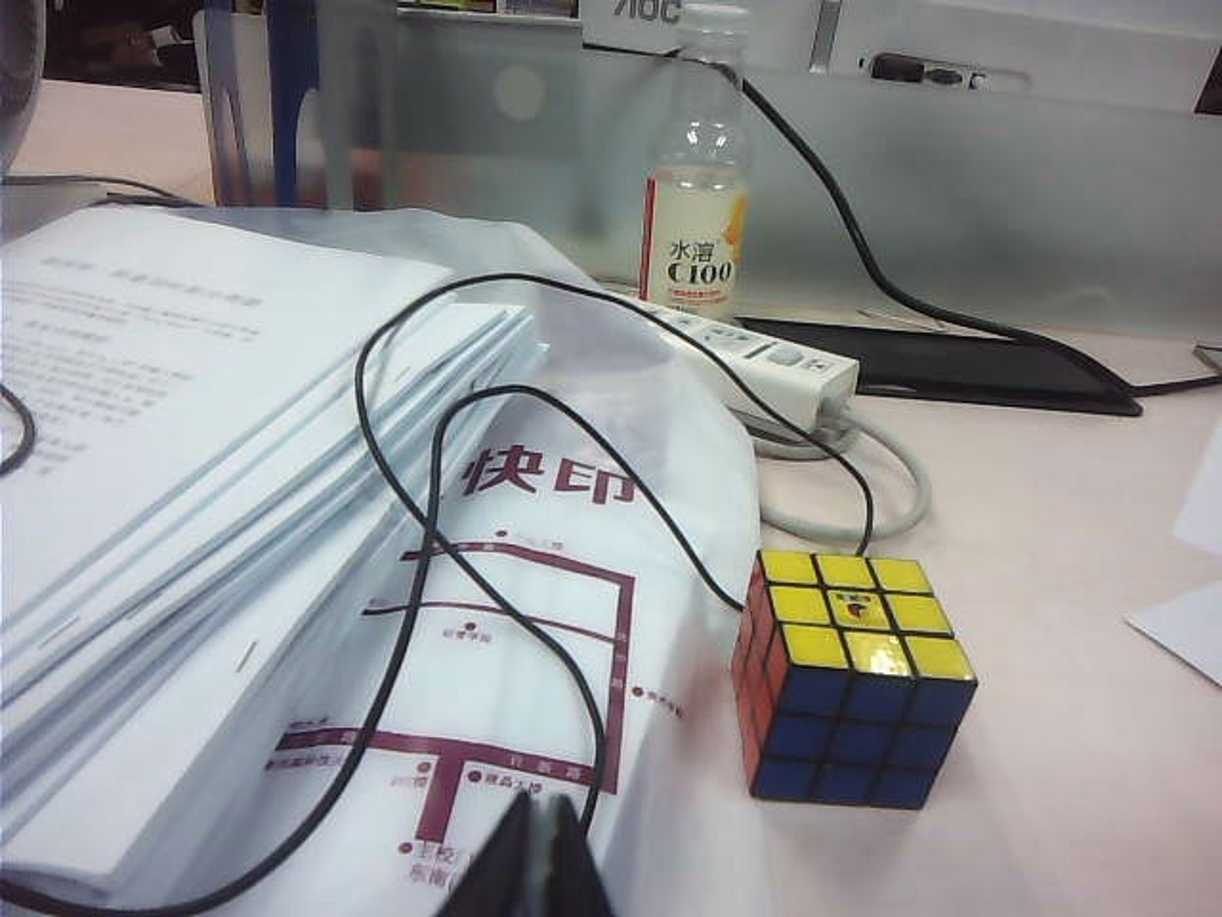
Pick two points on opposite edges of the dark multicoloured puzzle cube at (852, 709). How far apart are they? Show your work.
Physical span ≈ 7.8 cm
Endpoints: (846, 804), (863, 558)
Span in the image = √((863 - 846)² + (804 - 558)²) = 247 px
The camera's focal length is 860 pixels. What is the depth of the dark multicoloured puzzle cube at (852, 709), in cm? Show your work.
Depth = focal length · physical span / span in the image = 860 · 7.8 / 247 = 27.2 cm
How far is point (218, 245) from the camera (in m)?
0.422
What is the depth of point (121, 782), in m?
0.190
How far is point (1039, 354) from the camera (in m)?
0.620
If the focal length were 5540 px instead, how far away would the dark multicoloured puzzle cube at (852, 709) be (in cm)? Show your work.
Depth = focal length · physical span / span in the image = 5540 · 7.8 / 247 = 174.9 cm
